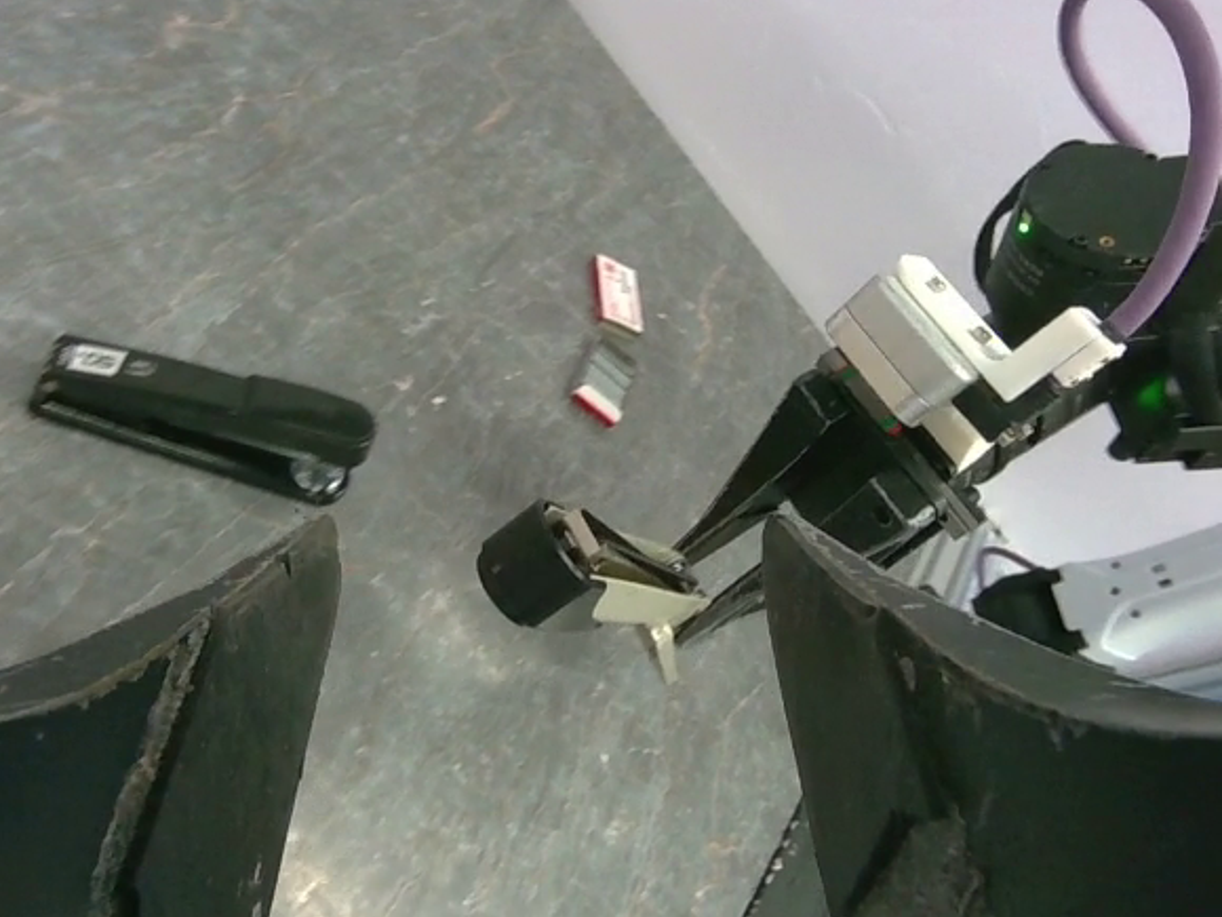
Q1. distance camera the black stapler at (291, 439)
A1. It's roughly 39.1 cm from the lens.

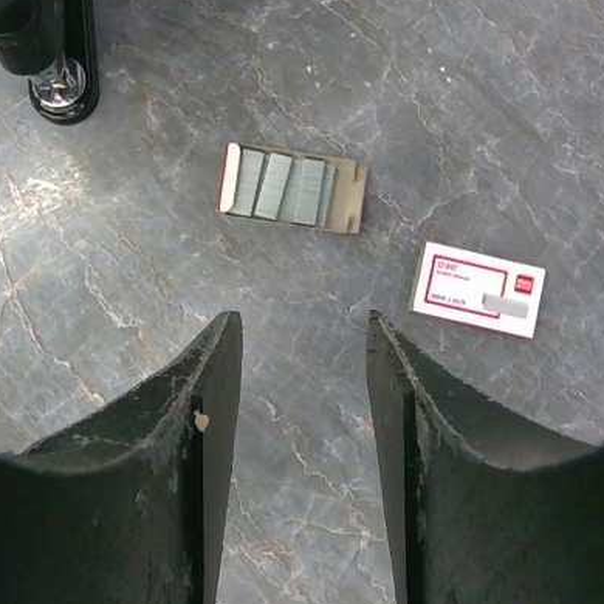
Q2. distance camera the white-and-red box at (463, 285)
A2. It's roughly 33.0 cm from the lens.

